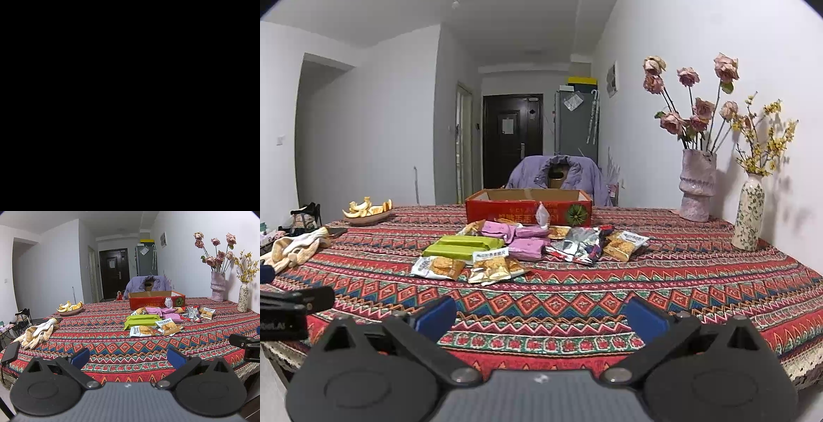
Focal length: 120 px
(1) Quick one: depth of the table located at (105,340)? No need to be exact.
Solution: The camera is 377 mm from the table located at (105,340).
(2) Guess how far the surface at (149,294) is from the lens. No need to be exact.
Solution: About 867 mm from the camera.
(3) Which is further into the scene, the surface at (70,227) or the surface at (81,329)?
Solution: I think the surface at (70,227).
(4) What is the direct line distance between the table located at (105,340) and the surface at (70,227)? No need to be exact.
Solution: Roughly 3383 mm.
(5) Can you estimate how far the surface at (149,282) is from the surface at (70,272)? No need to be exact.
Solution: The distance is about 2198 mm.
